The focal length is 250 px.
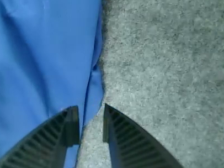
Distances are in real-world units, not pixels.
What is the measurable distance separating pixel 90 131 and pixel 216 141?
0.411ft

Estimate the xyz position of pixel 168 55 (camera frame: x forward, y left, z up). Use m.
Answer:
(0.239, -0.053, 0.026)

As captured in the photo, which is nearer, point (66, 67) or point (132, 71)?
point (66, 67)

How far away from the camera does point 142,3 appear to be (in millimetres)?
227

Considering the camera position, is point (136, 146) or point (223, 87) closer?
point (136, 146)

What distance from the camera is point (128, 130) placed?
0.110 metres

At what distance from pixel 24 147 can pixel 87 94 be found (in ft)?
0.423

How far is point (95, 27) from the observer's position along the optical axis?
7.66 inches

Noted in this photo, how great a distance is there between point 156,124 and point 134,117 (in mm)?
23

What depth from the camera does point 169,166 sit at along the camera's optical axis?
0.088 meters

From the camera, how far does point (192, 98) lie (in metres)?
0.249

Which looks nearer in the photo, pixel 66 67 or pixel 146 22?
pixel 66 67

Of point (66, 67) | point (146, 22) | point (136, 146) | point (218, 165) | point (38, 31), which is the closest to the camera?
point (136, 146)

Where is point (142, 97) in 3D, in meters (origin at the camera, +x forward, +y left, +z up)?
(0.246, -0.030, -0.013)

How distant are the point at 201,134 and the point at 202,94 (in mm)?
40

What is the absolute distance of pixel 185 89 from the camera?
0.809ft

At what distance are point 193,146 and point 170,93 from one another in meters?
0.060

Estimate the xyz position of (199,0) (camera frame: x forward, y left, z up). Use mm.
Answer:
(230, -79, 76)

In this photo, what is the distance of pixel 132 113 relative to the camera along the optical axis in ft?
0.814

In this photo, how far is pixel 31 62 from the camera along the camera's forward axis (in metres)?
0.184

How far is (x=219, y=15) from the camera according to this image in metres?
0.233

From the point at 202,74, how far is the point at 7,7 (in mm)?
182

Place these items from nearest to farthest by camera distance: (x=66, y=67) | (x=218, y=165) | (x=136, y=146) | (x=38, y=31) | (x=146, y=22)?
(x=136, y=146)
(x=38, y=31)
(x=66, y=67)
(x=146, y=22)
(x=218, y=165)
